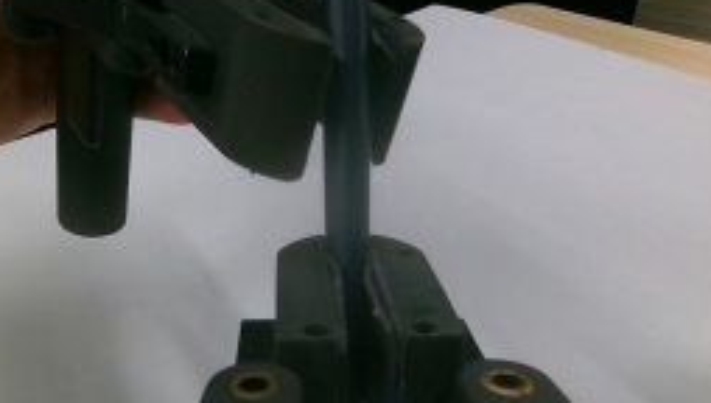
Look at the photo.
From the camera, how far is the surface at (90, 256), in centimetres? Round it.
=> Around 31 cm.
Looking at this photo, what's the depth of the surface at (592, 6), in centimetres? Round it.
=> Around 131 cm.
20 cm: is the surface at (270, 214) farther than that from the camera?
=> Yes.
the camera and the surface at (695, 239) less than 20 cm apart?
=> No.
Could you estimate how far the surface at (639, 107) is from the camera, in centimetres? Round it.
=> Around 37 cm.
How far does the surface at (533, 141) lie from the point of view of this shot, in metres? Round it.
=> Around 0.35 m.
